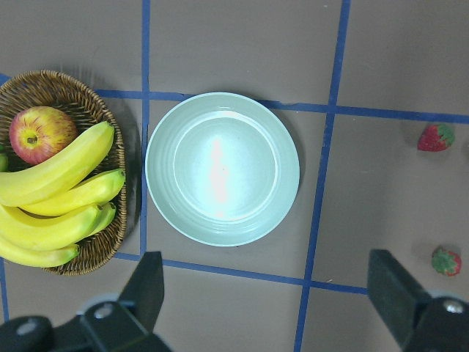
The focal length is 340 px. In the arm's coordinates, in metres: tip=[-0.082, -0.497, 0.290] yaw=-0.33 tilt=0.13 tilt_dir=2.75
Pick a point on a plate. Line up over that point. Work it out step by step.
Plate: pixel (222, 165)
Spot straight below the gripper: (283, 162)
Offset right in the picture ≈ -0.079 m
Offset up in the picture ≈ -0.005 m
Picture right, in the arm's axes = (cos(yaw), sin(yaw)) = (cos(-0.33), sin(-0.33)) = (0.946, -0.324)
Picture up, in the arm's axes = (-sin(yaw), cos(yaw)) = (0.324, 0.946)
Move = offset right * picture right + offset up * picture up = -0.079 * (0.946, -0.324) + (-0.005) * (0.324, 0.946) = (-0.076, 0.021) m
New position = tip + move = (-0.082, -0.497) + (-0.076, 0.021) = (-0.158, -0.476) m
Length of the move = sqrt((-0.076)^2 + 0.021^2) = 0.079 m
Lined up before the move (within 0.02 m)? 0.079 >= 0.02, so no
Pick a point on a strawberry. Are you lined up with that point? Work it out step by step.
Strawberry: pixel (437, 137)
Spot straight below the gripper: (283, 162)
Offset right in the picture ≈ 0.168 m
Offset up in the picture ≈ 0.033 m
Picture right, in the arm's axes = (cos(yaw), sin(yaw)) = (cos(-0.33), sin(-0.33)) = (0.946, -0.324)
Picture up, in the arm's axes = (-sin(yaw), cos(yaw)) = (0.324, 0.946)
Move = offset right * picture right + offset up * picture up = 0.168 * (0.946, -0.324) + 0.033 * (0.324, 0.946) = (0.170, -0.023) m
New position = tip + move = (-0.082, -0.497) + (0.170, -0.023) = (0.088, -0.520) m
Length of the move = sqrt(0.170^2 + (-0.023)^2) = 0.172 m
Lined up (within 0.02 m)? 0.172 >= 0.02, so no
